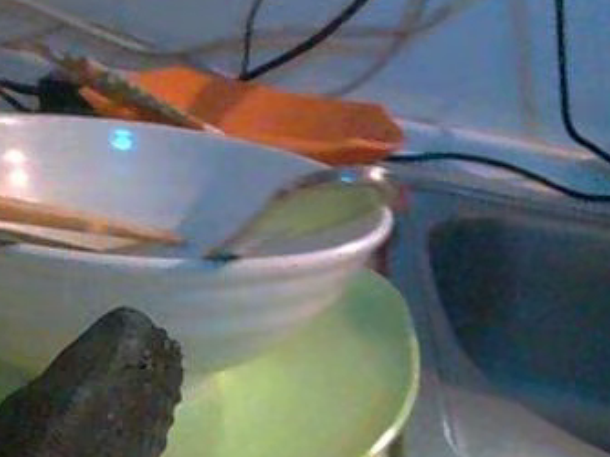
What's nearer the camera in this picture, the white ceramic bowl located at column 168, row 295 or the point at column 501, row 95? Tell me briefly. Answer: The closer one is the white ceramic bowl located at column 168, row 295.
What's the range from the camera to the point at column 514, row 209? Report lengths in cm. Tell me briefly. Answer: That's 55.6 cm.
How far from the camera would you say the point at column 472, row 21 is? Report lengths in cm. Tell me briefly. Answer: 58.5 cm from the camera.
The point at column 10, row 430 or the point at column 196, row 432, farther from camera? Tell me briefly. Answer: The point at column 196, row 432 is the more distant one.
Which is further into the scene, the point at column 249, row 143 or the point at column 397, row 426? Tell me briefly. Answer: I think the point at column 249, row 143.
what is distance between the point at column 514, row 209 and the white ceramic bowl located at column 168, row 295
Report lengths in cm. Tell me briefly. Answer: Somewhere around 42.6 cm.
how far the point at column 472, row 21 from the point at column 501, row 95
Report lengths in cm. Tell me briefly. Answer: Just about 6.4 cm.
